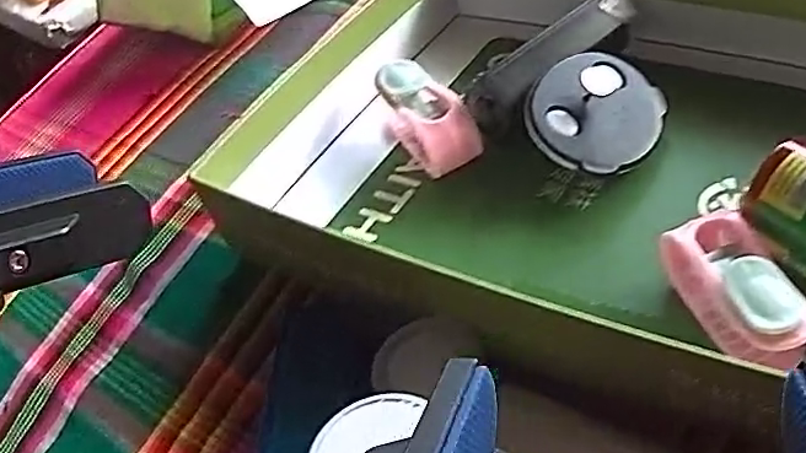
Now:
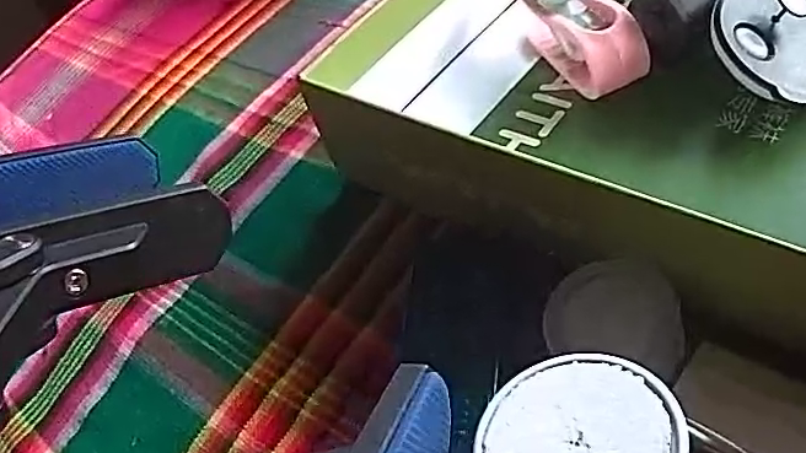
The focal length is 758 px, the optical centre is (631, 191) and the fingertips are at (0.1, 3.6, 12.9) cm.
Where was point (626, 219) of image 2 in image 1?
[434, 287]
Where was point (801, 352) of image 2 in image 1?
[589, 390]
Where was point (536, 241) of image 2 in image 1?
[373, 306]
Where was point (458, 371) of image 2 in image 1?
[312, 413]
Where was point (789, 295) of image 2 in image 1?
[570, 343]
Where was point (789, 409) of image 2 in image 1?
[583, 436]
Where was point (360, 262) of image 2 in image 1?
[249, 327]
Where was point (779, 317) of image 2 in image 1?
[565, 361]
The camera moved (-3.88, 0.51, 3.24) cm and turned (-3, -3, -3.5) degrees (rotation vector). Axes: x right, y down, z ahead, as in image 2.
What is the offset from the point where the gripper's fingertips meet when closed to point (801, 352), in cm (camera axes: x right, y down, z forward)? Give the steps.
Same point in image 1: (589, 390)
Lens distortion: small
With the camera's turn undone = (589, 390) rotated by (3, 3, 3.5) degrees = (618, 346)
Parallax in x = 618 - 801 = -183 px
Pixels from centre = 618 - 631 = -13 px
Depth = (focal length * move right - pixels from centre * move ahead) / parallax = (758 * (-3.88) - (-13) * 3.24) / (-183) = (-2941.04 - (-42.12)) / (-183) = -2898.92 / (-183) = 15.8 cm
Right of the camera: about 3.7 cm
Down from the camera: about 3.5 cm
Offset = (right, down, depth) - fingertips = (3.7, 3.5, 15.8) - (0.1, 3.6, 12.9) = (3.6, -0.1, 2.9) cm
Would the fingertips close on that exact spot? no
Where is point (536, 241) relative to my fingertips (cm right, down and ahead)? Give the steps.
Same point in image 1: (373, 306)
Lens distortion: too large to triangulate
Estimated depth: about 16.8 cm
Right of the camera = (x - centre x) * depth / focal length = (536 - 631) * 16.8 / 758 = -2.1 cm
Down from the camera = (y - centre y) * depth / focal length = (241 - 191) * 16.8 / 758 = 1.1 cm
Offset = (right, down, depth) - fingertips = (-2.1, 1.1, 16.8) - (0.1, 3.6, 12.9) = (-2.2, -2.5, 3.9) cm
Would the fingertips close on that exact spot? no
